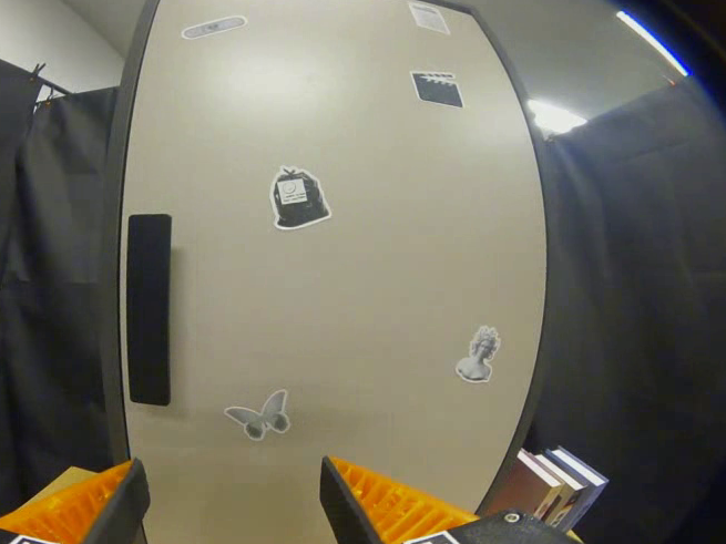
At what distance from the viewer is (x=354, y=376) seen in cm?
25.4

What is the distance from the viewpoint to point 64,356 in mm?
759

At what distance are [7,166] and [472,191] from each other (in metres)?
1.427

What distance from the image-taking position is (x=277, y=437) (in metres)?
0.241

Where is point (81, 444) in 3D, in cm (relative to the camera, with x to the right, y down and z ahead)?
(-79.6, 59.2, 71.5)

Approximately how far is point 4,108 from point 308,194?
147.6cm

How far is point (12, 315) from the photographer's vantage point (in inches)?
28.18

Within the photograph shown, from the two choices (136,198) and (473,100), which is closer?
(136,198)

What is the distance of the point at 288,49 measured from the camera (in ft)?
0.834

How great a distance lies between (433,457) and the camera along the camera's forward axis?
0.888ft

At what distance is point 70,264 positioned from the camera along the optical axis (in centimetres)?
82.9

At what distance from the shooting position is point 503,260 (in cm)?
28.3

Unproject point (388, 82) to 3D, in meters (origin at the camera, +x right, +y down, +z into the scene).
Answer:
(0.036, -0.181, 0.270)

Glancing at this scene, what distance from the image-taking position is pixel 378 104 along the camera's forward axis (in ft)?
0.873

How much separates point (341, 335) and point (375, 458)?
12.2 centimetres

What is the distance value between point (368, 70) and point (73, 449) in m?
1.247

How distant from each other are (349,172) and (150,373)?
214mm

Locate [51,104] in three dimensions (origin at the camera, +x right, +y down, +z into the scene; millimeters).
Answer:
(-1192, -903, 963)

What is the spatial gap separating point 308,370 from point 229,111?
230mm
